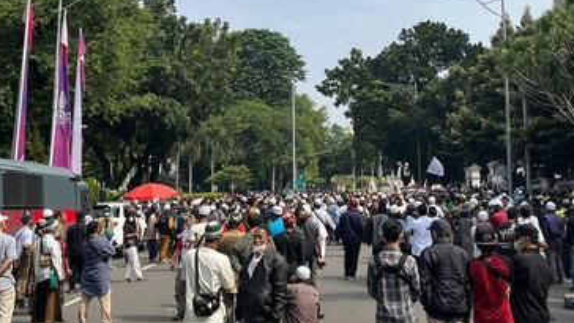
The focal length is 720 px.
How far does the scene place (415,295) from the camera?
6438 millimetres

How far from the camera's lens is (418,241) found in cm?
1283

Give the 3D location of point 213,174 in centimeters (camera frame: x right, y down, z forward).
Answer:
(-779, 134, 7754)

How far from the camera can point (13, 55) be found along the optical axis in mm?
29959

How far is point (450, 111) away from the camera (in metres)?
54.2

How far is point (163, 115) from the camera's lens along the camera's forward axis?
133 ft

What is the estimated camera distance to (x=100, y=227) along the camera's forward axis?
40.6 ft

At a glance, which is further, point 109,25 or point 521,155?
point 521,155

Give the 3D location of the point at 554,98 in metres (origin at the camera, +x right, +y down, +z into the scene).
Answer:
(11.01, -2.60, 28.78)

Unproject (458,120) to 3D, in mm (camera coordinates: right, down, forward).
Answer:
(9989, -2390, 41170)

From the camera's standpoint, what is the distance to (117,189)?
156ft

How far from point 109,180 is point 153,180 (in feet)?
11.4

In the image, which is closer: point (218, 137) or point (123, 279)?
point (123, 279)

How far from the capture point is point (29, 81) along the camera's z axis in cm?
3150

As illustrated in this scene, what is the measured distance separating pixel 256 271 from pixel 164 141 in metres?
37.4

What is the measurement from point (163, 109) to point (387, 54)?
29584 millimetres

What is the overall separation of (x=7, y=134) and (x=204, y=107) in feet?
50.1

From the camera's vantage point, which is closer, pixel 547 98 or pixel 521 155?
pixel 547 98

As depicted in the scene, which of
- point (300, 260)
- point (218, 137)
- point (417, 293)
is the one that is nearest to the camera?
point (417, 293)

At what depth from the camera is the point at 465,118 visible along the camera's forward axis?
40890mm

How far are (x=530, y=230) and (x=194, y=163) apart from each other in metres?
71.4

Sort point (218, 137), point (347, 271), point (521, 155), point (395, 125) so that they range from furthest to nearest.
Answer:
1. point (218, 137)
2. point (395, 125)
3. point (521, 155)
4. point (347, 271)

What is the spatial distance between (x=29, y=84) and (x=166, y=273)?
16101 millimetres
